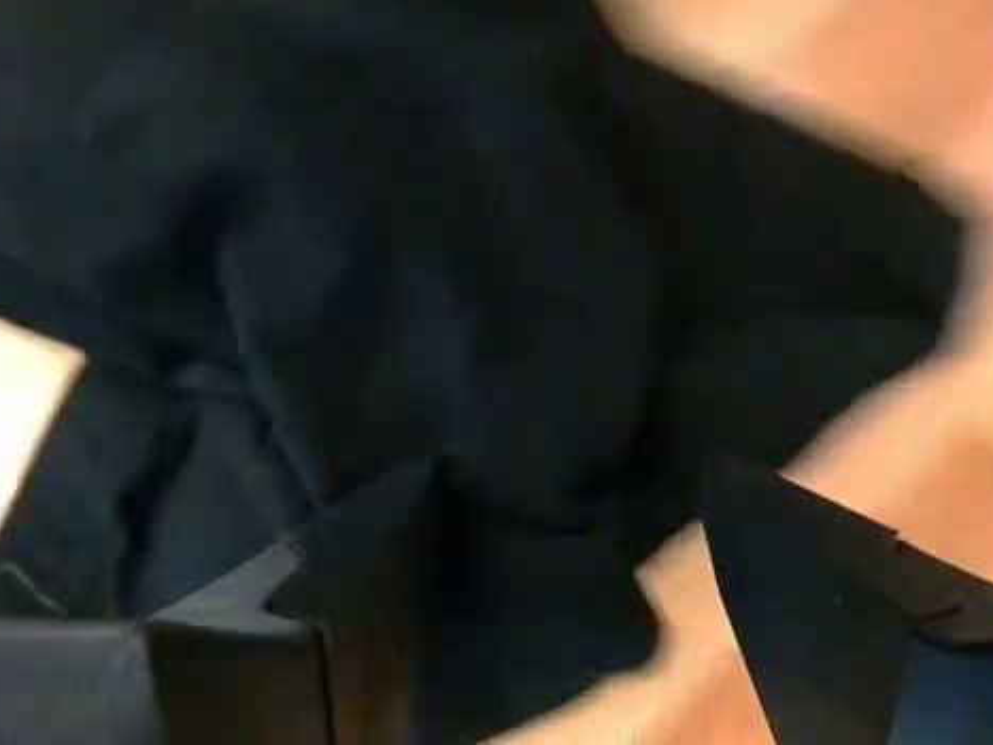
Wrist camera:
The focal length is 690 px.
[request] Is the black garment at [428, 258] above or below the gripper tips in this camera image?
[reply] above
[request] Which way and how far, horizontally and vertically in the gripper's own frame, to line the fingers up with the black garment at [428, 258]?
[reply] left: 0.026 metres / up: 0.031 metres
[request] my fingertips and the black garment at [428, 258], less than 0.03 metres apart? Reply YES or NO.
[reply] NO
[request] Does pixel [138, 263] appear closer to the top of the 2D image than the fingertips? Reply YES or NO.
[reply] YES
